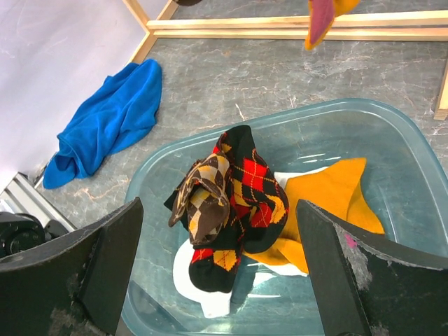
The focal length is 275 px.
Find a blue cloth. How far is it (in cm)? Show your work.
Position in the image: (108, 126)
Edge pixels: (46, 188), (162, 70)
Apparent span = √((162 - 46)² + (188 - 70)²) = 165 px
Actual span ≈ 34.6 cm
Depth = focal length × actual span / apparent span = 275 × 34.6 / 165 = 57.7 cm
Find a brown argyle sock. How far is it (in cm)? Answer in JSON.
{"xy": [203, 200], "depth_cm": 33.2}
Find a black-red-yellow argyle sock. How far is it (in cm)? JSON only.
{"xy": [259, 189], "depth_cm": 31.6}
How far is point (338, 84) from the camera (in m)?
0.424
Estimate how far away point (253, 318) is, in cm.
32.9
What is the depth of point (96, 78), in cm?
70.1
